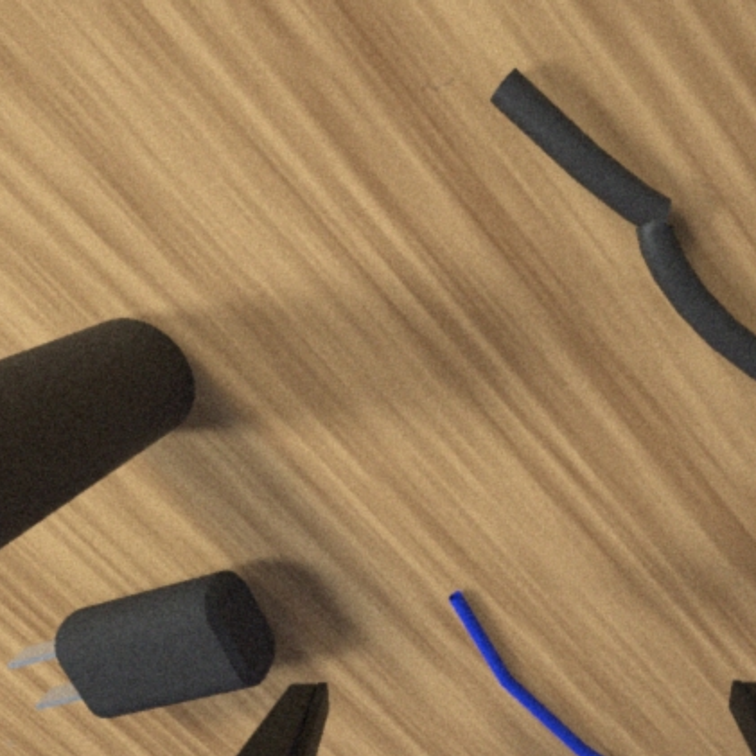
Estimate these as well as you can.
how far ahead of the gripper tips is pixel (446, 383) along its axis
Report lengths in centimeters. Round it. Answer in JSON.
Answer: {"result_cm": 3}
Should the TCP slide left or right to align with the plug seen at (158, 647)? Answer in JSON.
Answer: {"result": "left"}
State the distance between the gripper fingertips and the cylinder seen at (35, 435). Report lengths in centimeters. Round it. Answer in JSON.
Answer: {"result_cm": 9}
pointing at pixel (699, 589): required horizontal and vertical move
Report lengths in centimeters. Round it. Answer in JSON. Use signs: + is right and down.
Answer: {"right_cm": 4, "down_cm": 0}
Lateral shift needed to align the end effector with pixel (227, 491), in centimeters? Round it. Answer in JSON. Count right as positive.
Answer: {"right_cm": -7}
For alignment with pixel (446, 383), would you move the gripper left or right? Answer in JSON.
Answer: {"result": "left"}
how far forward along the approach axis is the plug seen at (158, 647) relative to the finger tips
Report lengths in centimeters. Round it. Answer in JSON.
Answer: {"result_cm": 3}
